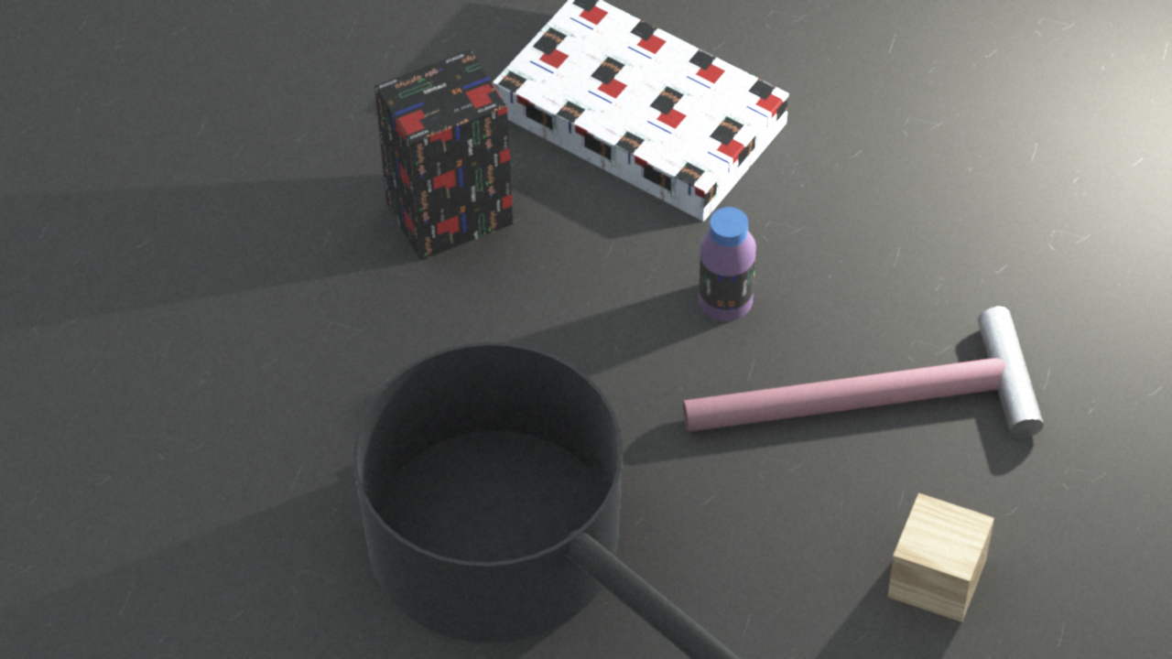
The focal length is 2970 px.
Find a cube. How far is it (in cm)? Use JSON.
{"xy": [939, 557], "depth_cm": 220.8}
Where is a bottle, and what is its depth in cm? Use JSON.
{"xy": [727, 266], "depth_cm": 235.6}
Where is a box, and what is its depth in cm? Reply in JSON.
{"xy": [445, 154], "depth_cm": 236.2}
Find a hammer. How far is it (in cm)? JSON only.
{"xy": [891, 388], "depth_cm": 234.4}
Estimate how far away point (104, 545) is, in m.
2.292
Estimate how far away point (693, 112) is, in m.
2.494
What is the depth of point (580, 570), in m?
2.204
